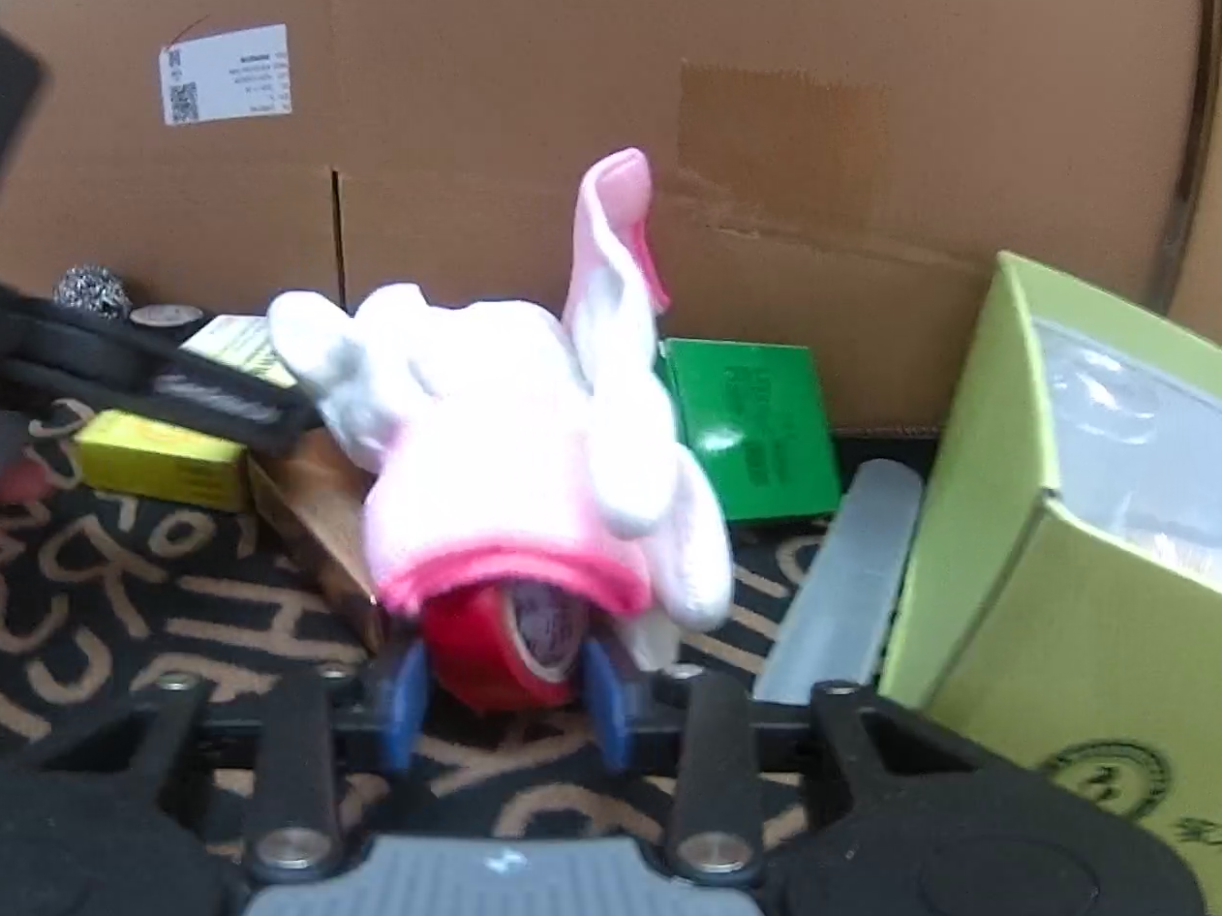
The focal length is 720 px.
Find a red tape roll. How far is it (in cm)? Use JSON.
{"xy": [511, 641], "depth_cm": 13.1}
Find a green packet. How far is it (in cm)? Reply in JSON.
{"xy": [751, 419], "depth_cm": 22.5}
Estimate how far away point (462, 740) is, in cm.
15.3
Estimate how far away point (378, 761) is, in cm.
9.5
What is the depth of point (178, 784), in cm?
7.1
